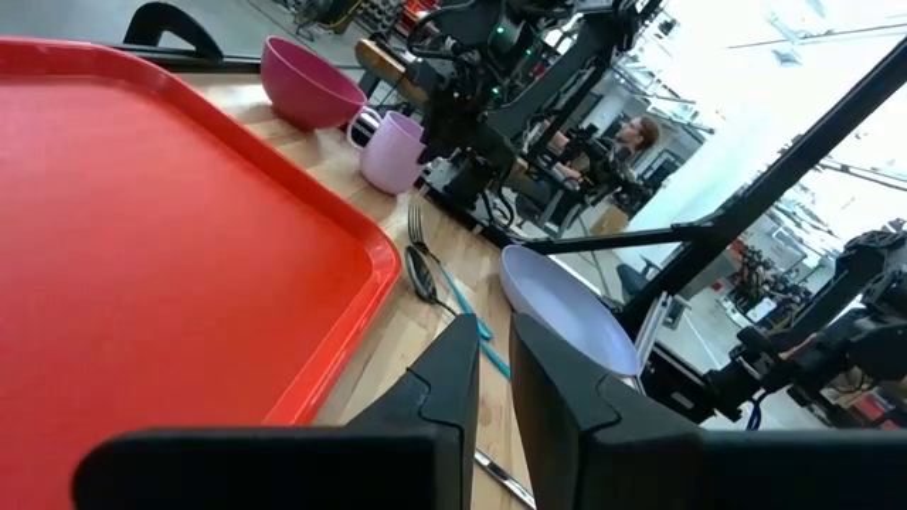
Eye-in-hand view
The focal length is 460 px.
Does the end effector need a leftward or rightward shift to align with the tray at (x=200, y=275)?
Left
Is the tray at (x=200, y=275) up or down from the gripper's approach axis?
Down
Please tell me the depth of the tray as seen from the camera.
318 mm
